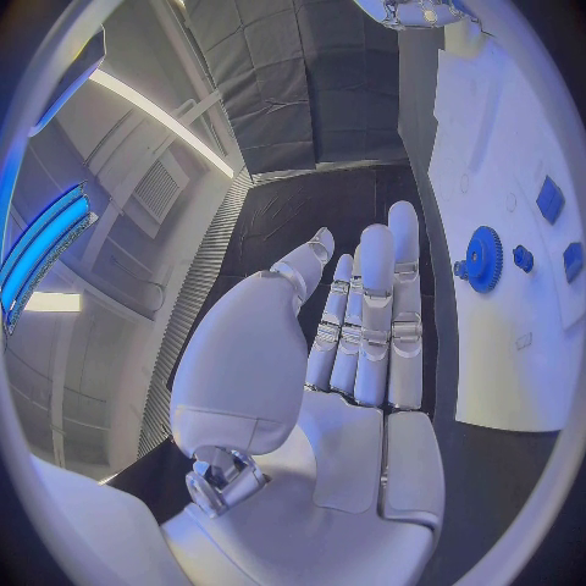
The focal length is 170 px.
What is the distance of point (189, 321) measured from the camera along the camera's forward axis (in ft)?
3.316

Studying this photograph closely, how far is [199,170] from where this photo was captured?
1.805 metres

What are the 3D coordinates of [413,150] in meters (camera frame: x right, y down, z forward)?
(0.347, -0.342, 0.350)

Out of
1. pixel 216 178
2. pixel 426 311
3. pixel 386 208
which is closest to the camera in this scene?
pixel 426 311

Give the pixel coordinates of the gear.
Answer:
[485,258]

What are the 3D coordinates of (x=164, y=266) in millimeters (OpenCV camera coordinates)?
(-1322, -219, 1334)

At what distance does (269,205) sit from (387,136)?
0.955 meters

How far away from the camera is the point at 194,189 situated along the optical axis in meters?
1.732

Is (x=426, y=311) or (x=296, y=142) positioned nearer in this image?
(x=426, y=311)

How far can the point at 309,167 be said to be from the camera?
117.9cm

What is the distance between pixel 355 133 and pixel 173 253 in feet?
5.932

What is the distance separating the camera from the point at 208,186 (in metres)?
1.757

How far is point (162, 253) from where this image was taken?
4.558 ft

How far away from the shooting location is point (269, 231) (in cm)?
106.0

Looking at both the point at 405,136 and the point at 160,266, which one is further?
the point at 160,266

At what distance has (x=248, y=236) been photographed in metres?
1.117

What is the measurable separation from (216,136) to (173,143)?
123.3cm

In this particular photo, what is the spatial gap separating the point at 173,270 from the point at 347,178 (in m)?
1.617
